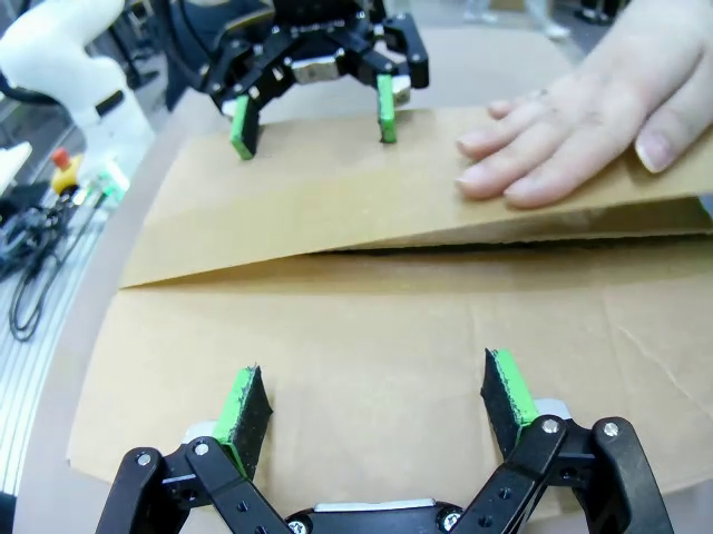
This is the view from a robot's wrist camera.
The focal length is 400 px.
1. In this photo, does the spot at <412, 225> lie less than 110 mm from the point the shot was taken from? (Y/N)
N
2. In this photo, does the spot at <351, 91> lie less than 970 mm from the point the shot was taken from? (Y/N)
Y
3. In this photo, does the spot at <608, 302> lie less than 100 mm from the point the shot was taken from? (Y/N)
N
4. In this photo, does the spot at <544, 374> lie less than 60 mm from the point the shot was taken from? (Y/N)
N
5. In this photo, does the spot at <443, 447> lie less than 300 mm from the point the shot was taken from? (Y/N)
Y
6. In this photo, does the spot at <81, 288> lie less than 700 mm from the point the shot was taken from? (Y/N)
Y
